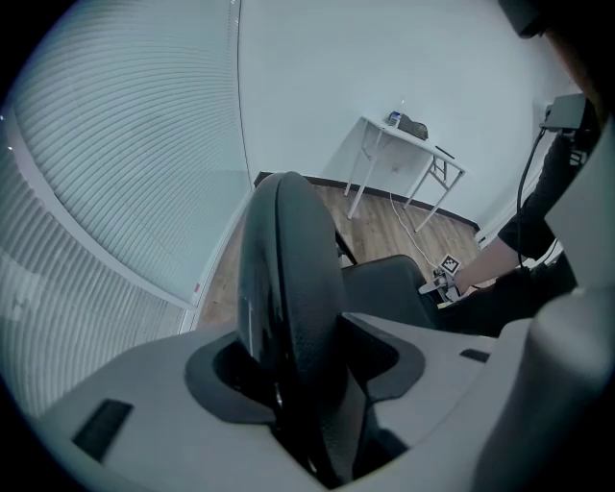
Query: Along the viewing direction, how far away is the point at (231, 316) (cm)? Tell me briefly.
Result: Close to 68 cm.
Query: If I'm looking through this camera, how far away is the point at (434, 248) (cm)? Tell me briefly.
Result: Roughly 122 cm.
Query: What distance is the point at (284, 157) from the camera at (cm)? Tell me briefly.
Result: 129 cm, roughly.
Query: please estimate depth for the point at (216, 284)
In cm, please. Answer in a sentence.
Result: It's roughly 77 cm from the lens.
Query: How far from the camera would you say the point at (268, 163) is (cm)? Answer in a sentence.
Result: The camera is 134 cm from the point at (268, 163).
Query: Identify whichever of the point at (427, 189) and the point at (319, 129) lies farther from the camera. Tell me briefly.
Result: the point at (427, 189)
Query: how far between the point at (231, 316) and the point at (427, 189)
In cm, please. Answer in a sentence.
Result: My estimate is 222 cm.
